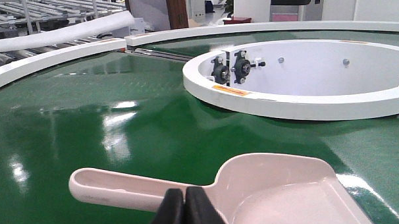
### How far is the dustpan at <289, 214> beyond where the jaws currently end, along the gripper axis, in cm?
18.6

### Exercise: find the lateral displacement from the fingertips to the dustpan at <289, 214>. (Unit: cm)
11.7 right

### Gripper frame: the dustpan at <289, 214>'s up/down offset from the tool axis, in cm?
14.2 down

